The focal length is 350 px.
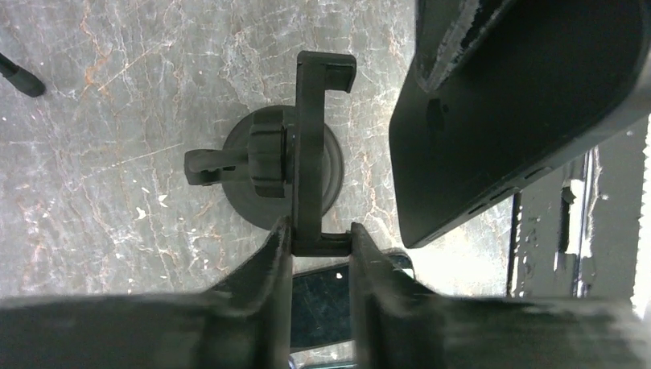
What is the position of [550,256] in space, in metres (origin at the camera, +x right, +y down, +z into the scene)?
(0.214, 0.068, 0.324)

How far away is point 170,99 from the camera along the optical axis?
327 mm

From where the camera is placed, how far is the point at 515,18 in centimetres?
7.0

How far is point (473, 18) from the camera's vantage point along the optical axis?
7.0cm

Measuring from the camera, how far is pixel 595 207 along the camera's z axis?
0.319m

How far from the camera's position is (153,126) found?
0.328m

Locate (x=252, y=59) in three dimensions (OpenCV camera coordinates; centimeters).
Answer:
(-6.8, -11.6, 32.4)

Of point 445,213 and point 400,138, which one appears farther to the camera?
point 400,138

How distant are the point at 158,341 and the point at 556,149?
68mm

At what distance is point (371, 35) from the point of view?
322mm

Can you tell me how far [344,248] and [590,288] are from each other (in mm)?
316

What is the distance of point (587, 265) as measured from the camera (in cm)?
32.0

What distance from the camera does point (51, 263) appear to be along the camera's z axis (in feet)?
1.094

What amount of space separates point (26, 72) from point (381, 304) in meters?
0.387

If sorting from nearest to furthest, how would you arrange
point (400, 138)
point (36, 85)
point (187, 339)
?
point (187, 339) < point (400, 138) < point (36, 85)

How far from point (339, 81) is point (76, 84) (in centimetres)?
30.9

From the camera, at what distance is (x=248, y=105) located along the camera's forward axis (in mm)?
326

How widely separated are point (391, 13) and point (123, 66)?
25.4 centimetres

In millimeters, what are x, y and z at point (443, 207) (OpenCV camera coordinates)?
(39, 8, 115)

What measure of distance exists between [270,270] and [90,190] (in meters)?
0.317

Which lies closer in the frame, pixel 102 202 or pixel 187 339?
pixel 187 339

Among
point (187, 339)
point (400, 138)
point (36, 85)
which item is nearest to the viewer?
point (187, 339)
